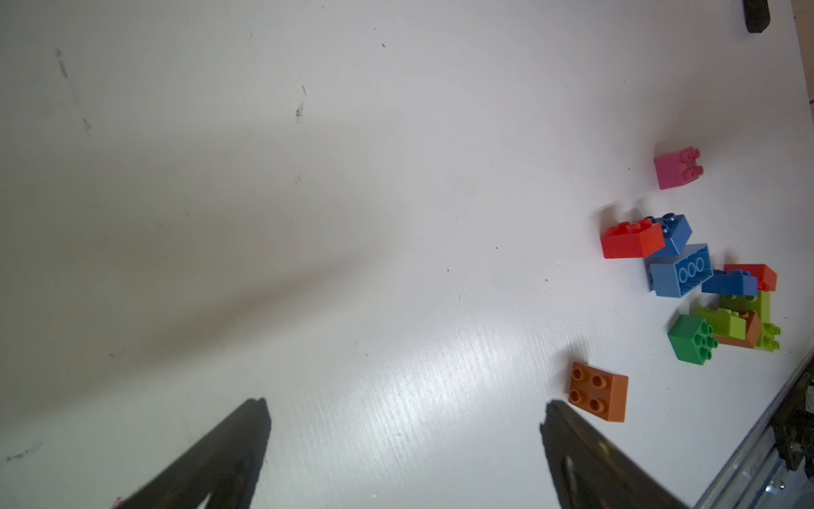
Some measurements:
If someone slid the orange square lego brick at <597, 393> over to the small red lego brick at <628, 241>, would it travel up or down in the frame?
up
So in this frame, is the small red lego brick at <628, 241> off to the left or the right of the gripper?
right
is the orange square lego brick at <597, 393> to the right of the robot's gripper?
yes
Is 20 centimetres forward too far, in the sense that the gripper's fingertips would go past the orange square lego brick at <597, 393>?
yes
